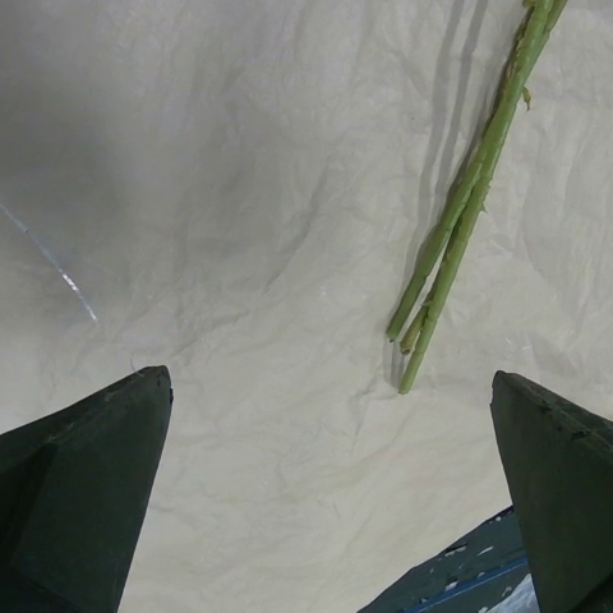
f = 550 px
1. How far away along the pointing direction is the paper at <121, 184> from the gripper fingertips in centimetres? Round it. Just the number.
5
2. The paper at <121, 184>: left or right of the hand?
left
